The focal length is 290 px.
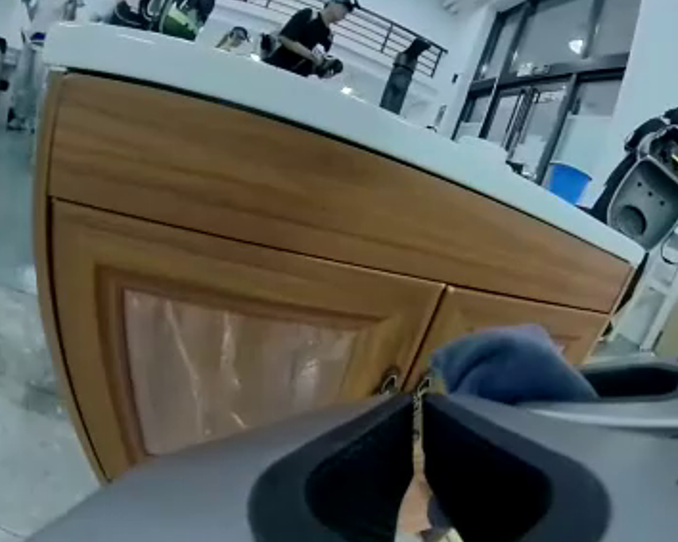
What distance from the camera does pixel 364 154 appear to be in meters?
0.161

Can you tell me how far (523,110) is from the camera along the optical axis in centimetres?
309.7

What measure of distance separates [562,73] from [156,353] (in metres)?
4.369

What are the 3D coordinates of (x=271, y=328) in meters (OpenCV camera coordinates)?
(-0.048, 0.040, 0.206)

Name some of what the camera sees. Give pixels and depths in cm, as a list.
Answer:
- cloth (512,364): 11.6 cm

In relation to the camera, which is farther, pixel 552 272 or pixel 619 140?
pixel 619 140

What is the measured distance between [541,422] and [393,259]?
138 mm

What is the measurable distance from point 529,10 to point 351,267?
19.243ft

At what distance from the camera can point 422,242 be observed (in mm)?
190

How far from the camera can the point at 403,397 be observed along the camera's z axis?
0.102 metres

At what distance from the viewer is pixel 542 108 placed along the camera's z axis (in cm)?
281.7

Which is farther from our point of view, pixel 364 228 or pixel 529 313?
pixel 529 313

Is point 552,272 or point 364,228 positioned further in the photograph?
point 552,272

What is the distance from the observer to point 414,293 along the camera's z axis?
0.674 ft

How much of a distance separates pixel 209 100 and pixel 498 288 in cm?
24.3

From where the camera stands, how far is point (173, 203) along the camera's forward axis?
0.158 metres

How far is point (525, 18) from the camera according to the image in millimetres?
3056

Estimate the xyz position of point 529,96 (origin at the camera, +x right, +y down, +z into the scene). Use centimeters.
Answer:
(251.1, -243.5, 300.1)
